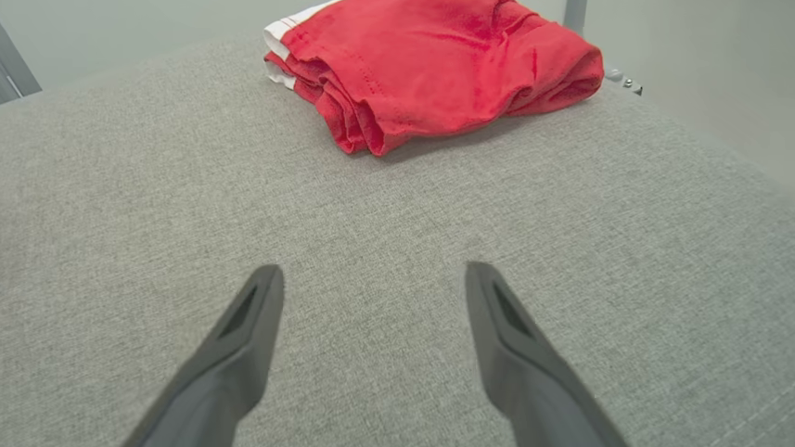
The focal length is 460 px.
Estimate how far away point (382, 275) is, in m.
0.20
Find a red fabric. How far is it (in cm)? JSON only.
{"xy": [416, 62], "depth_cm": 25.0}
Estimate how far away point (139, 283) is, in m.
0.20
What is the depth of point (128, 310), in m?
0.20
